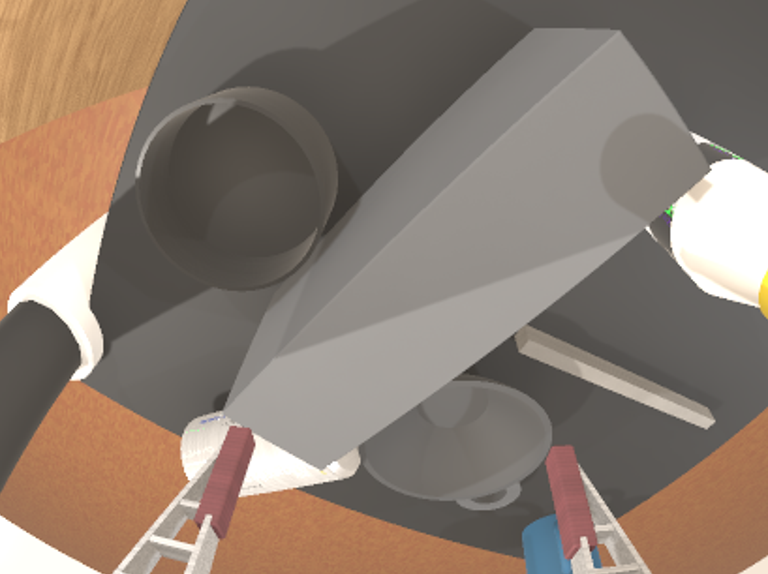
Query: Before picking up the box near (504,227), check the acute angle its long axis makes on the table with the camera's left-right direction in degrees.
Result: about 49°
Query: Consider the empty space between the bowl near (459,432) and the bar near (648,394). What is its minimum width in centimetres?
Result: about 2.2 cm
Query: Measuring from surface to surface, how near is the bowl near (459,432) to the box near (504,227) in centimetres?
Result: about 2.5 cm
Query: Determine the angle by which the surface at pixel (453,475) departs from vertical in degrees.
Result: about 38°
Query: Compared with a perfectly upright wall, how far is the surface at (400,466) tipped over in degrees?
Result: about 37°
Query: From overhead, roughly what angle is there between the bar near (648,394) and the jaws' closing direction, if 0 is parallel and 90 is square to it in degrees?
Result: about 24°
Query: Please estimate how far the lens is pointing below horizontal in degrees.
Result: about 58°
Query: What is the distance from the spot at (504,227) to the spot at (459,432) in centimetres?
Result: about 22.4 cm
